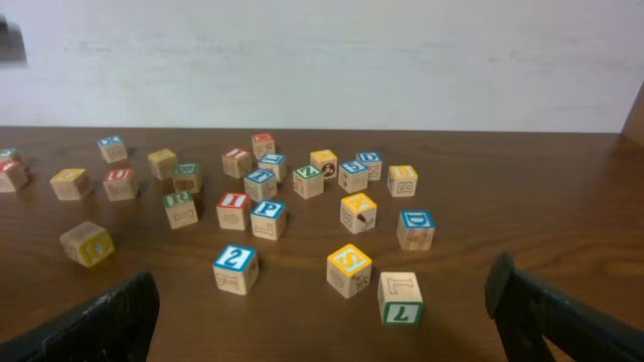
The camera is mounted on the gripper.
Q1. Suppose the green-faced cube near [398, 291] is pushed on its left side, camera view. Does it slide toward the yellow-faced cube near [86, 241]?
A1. No.

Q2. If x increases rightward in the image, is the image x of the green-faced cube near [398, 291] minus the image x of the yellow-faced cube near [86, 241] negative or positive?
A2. Positive.

